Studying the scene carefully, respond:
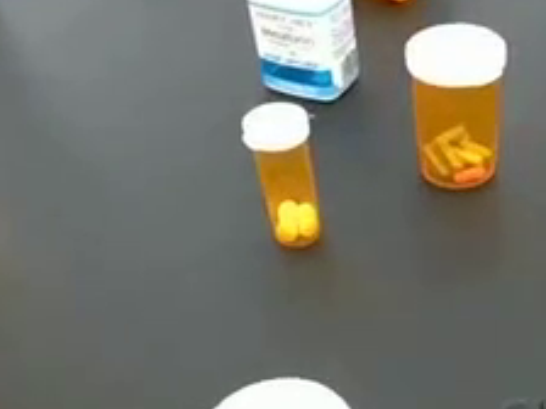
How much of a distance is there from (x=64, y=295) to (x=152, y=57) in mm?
201

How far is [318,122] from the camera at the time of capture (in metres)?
0.448

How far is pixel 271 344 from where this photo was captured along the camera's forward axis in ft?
1.083

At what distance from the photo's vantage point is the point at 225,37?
534 millimetres

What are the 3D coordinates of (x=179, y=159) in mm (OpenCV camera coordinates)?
(-46, -22, 440)

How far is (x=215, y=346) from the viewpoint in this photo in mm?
335

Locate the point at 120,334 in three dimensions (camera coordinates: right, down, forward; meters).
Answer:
(-0.062, 0.056, 0.350)

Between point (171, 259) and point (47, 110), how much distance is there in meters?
0.159

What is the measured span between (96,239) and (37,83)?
0.158m

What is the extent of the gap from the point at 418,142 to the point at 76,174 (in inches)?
7.05

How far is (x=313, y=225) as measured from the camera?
36.7cm

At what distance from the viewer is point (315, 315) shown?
339mm

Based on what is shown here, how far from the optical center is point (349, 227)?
0.378 metres

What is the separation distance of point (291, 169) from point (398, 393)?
4.18 inches

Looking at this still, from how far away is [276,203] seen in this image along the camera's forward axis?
0.360 m

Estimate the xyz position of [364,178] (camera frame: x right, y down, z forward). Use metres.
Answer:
(0.047, -0.013, 0.404)

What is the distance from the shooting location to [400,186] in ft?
1.299

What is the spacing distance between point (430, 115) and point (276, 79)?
0.129 m
